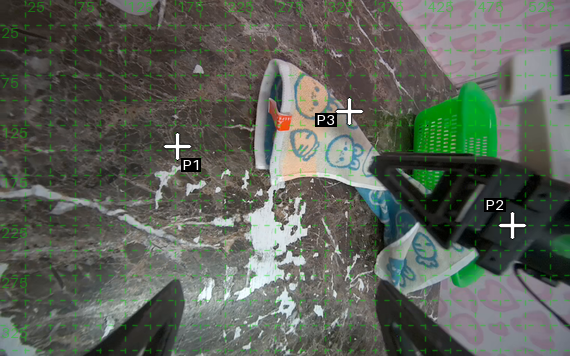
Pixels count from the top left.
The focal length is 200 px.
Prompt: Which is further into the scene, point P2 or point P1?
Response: point P1

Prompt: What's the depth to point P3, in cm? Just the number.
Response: 33

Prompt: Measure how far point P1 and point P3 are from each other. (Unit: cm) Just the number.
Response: 27

